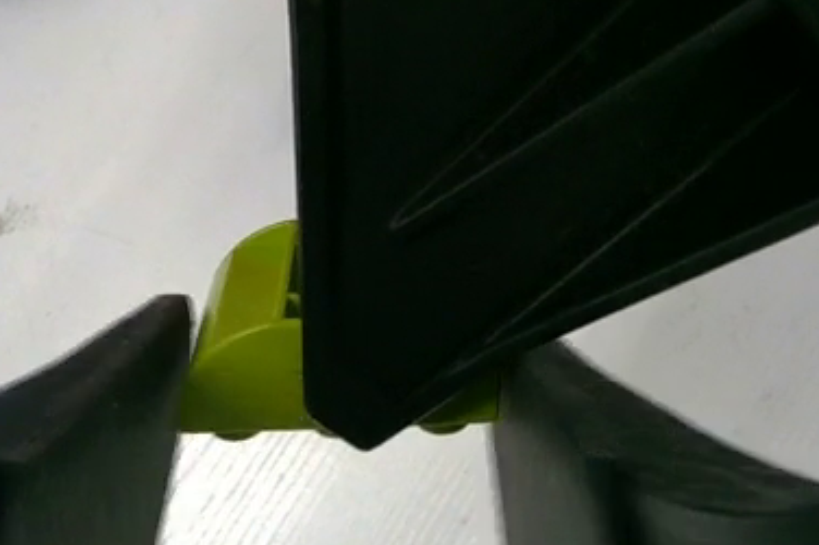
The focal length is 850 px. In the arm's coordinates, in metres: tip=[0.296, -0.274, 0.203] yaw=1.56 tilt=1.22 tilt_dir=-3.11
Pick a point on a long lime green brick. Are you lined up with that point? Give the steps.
Long lime green brick: at (245, 391)
Spot straight below the gripper: (332, 317)
Error right in the picture ~ -0.008 m
Error up in the picture ~ -0.016 m
Picture right, in the arm's axes = (cos(yaw), sin(yaw)) = (cos(1.56), sin(1.56)) = (0.011, 1.000)
Picture up, in the arm's axes = (-sin(yaw), cos(yaw)) = (-1.000, 0.011)
Move = error right * picture right + error up * picture up = -0.008 * (0.011, 1.000) + (-0.016) * (-1.000, 0.011) = (0.016, -0.008) m
Goal = tip + move = (0.296, -0.274) + (0.016, -0.008) = (0.312, -0.282) m
Distance to move = sqrt(0.016**2 + (-0.008)**2) = 0.018 m
Lined up (within 0.02 m)? 0.018 < 0.02, so yes
